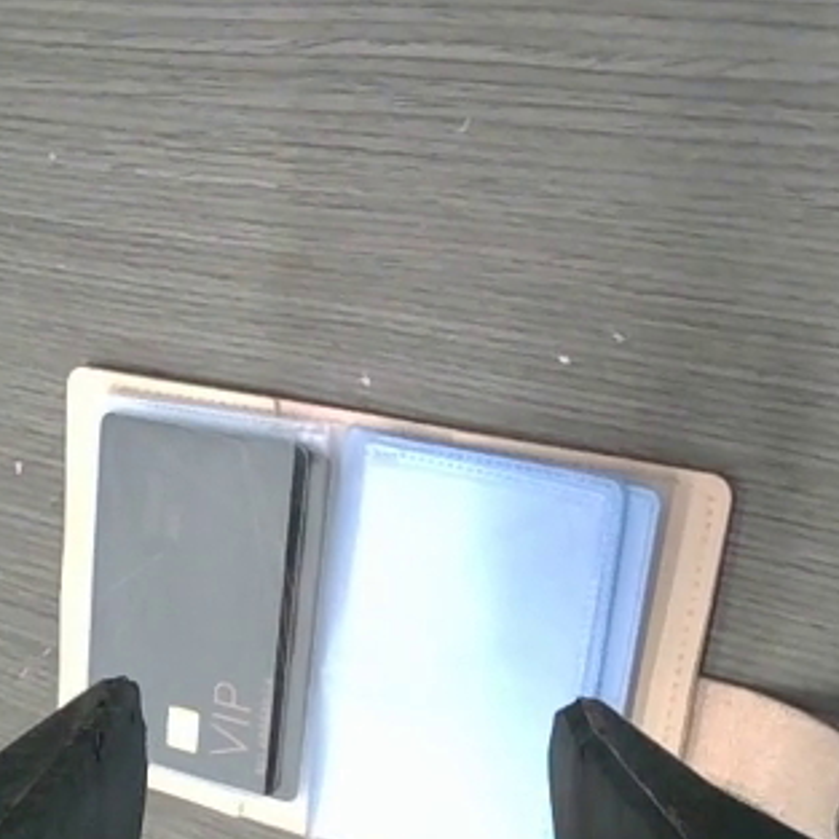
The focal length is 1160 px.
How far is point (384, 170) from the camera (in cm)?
24.4
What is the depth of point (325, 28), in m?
0.244
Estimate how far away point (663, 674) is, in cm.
23.5
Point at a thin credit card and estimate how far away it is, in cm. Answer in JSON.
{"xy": [207, 489], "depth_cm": 26.7}
